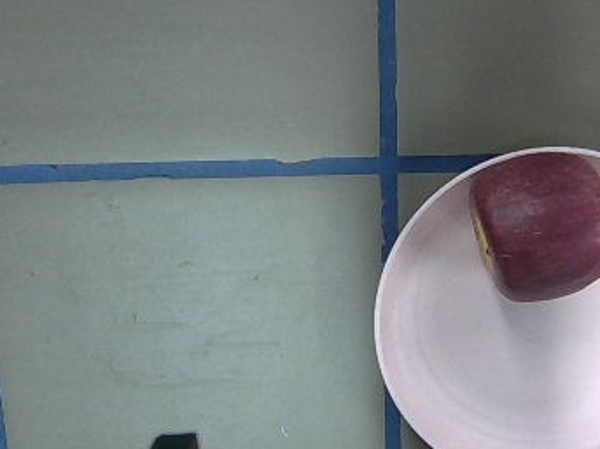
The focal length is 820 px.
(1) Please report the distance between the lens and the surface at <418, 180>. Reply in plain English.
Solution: It's 46.6 cm away.
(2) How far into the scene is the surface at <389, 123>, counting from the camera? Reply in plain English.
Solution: 46.1 cm from the camera.
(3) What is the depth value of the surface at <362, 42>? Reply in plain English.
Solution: Around 45.5 cm.
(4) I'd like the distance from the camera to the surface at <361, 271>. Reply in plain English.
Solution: It's roughly 47.7 cm from the lens.
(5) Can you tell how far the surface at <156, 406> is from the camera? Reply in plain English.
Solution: Maybe 50.2 cm.
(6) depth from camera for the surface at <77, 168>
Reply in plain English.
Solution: Depth: 48.0 cm.
